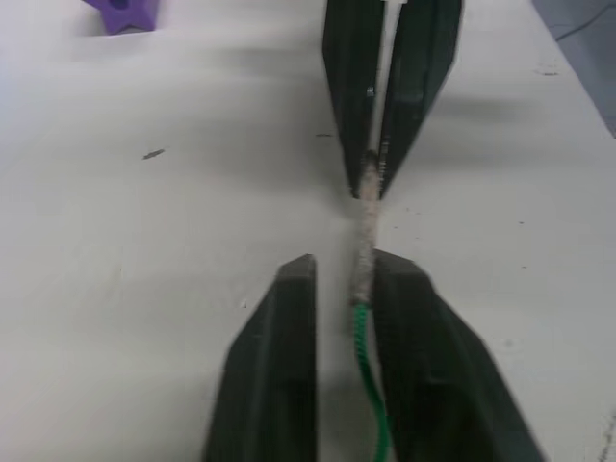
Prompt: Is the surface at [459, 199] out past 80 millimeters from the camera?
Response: yes

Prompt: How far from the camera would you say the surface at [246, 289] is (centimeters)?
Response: Roughly 10 centimeters from the viewpoint.

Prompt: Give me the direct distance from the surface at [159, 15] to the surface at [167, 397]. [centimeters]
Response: Approximately 17 centimeters.

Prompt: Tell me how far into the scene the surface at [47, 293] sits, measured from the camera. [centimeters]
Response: It's about 11 centimeters away.

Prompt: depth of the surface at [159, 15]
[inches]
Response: Estimated at 7 inches.

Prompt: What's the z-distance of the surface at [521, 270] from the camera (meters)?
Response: It's roughly 0.10 meters from the lens.

